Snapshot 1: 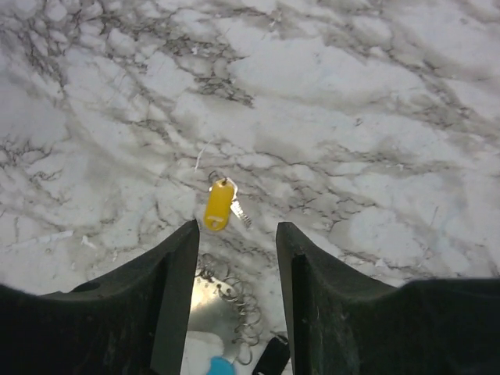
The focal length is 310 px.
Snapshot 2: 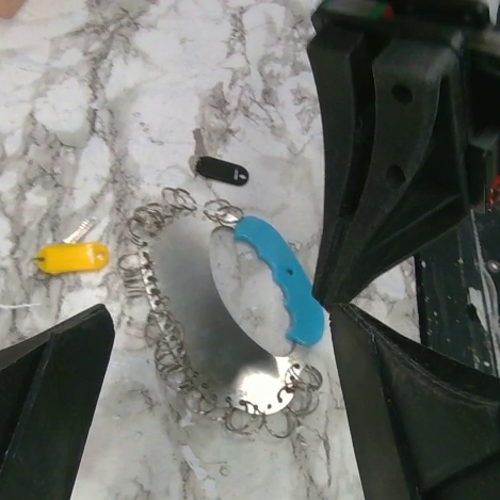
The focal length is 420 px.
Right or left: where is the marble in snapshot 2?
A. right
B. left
B

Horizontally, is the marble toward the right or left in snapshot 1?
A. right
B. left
A

